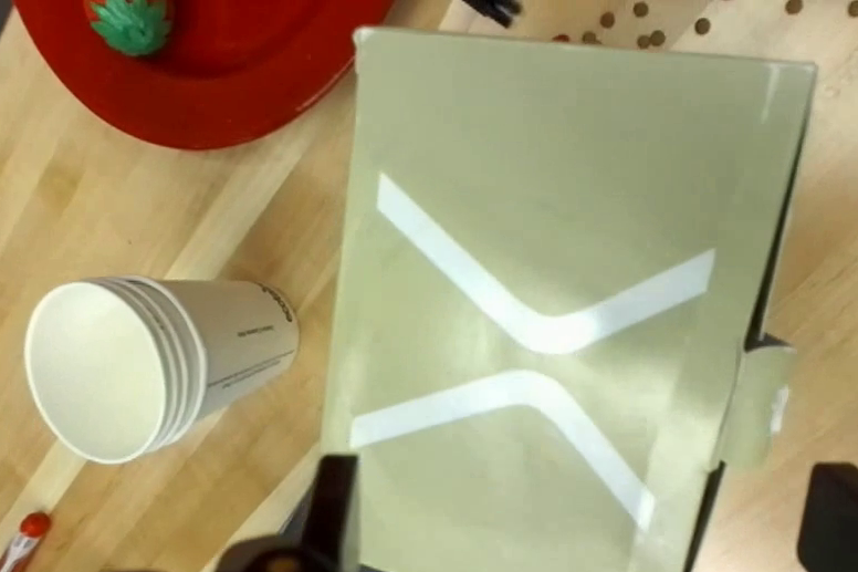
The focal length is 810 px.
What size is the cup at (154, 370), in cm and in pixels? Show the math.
Physical size ≈ 12.1 cm
Edges: (27, 370), (285, 370)
Apparent size = 285 - 27 = 258 px
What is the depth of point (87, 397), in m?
0.353
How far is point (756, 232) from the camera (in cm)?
18.1
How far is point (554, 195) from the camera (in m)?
0.199
